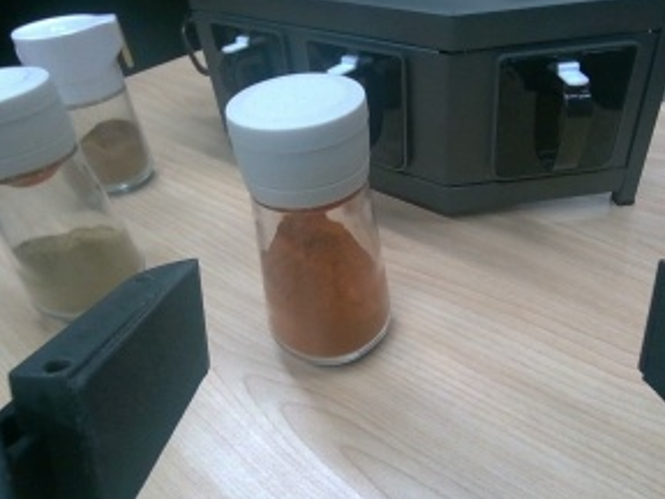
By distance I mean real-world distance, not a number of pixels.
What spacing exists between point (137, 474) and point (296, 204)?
147mm

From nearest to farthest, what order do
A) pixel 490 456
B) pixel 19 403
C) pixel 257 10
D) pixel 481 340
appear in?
pixel 19 403, pixel 490 456, pixel 481 340, pixel 257 10

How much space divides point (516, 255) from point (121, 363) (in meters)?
0.297

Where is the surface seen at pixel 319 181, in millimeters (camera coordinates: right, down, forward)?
(-5, -28, 205)

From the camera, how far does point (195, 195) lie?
441mm

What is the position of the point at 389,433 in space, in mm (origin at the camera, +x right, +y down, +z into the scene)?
(27, 88, 239)

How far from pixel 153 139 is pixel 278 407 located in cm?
37.5

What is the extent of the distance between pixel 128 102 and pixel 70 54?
5.7cm

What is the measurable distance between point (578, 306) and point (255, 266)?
210 millimetres

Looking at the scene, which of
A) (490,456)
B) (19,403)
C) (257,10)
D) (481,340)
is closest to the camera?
(19,403)

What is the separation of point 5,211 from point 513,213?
31.5cm

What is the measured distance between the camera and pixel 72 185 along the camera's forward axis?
11.21 inches

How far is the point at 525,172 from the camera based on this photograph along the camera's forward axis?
0.335 meters

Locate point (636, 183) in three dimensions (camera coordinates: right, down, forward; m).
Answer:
(0.218, -0.047, 0.342)

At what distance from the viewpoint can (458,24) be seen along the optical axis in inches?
10.87

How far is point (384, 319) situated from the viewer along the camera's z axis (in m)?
0.271

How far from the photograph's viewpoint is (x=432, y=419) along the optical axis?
9.48 inches

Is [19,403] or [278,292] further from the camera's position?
[278,292]

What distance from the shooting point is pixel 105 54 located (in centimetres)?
40.6

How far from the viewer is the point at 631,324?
0.266 m

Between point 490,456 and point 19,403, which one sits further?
point 490,456

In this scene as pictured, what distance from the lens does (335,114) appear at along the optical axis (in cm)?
19.5

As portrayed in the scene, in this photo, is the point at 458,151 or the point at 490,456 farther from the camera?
the point at 458,151
